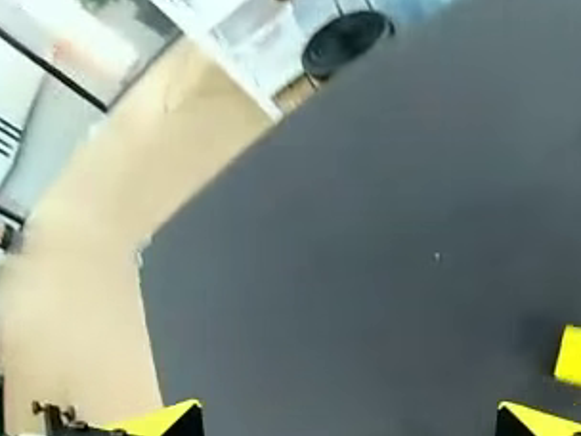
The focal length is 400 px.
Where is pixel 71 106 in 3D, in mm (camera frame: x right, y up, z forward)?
(-1876, 977, 2973)

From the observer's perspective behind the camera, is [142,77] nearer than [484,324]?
No

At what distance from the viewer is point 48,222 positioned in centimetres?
295.9

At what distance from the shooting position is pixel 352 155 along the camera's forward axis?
1.311 feet

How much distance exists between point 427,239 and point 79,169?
3.277 meters

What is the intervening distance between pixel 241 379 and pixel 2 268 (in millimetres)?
4306

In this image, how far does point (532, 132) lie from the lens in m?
0.300

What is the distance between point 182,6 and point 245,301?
4.106 feet

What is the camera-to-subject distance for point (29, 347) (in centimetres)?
236.4

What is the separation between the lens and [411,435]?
25.3cm

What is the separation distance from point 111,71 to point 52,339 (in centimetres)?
207.6

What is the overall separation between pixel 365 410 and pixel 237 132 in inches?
68.40

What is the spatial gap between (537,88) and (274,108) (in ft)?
4.806

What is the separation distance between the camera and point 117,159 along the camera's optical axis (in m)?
2.577

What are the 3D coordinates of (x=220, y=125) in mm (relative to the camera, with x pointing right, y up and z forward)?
(-363, 475, 2007)

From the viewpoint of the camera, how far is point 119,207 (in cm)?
227.1

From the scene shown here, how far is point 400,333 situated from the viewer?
11.58 inches

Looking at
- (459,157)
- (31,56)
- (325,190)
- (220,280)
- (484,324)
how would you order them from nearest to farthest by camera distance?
(484,324) → (459,157) → (325,190) → (220,280) → (31,56)

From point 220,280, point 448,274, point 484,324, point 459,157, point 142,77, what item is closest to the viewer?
point 484,324

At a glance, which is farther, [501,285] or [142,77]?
[142,77]

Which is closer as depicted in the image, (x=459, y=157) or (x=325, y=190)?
(x=459, y=157)

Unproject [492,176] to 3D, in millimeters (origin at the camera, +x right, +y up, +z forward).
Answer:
(167, 38, 306)

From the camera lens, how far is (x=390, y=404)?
10.73 inches
